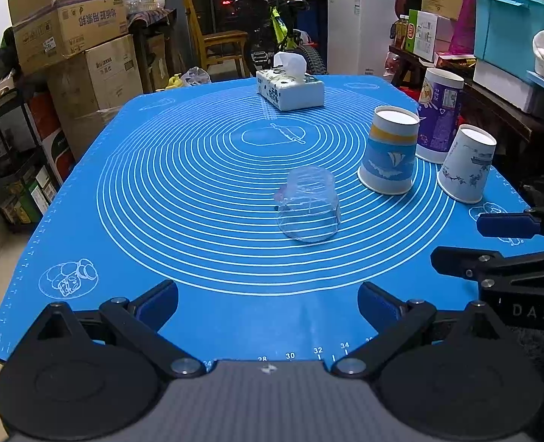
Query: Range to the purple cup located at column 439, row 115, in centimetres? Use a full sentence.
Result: The distance from the camera to the purple cup located at column 439, row 115 is 31.2 centimetres.
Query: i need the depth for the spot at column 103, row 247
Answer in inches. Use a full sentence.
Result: The distance between the lens and the spot at column 103, row 247 is 10.4 inches.
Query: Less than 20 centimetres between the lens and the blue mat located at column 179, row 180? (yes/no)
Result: no
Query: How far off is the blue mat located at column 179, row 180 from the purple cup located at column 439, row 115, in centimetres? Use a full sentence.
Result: In the real scene, the purple cup located at column 439, row 115 and the blue mat located at column 179, row 180 are separated by 35.8 centimetres, point to point.
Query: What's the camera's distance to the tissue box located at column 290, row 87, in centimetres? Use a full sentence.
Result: Measured from the camera, the tissue box located at column 290, row 87 is 45.8 centimetres away.
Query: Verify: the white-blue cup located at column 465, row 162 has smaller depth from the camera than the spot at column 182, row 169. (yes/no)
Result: yes
